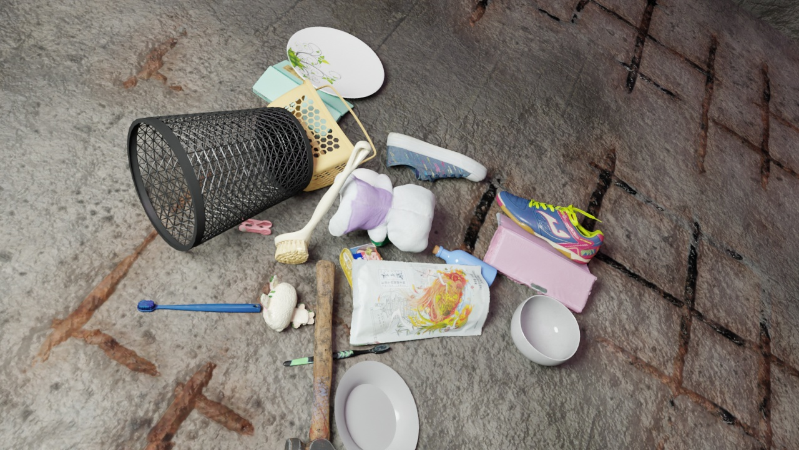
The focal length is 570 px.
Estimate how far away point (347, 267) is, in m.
1.02
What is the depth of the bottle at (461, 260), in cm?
113.3
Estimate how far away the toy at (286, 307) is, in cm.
95.8
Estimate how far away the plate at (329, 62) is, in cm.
131.7
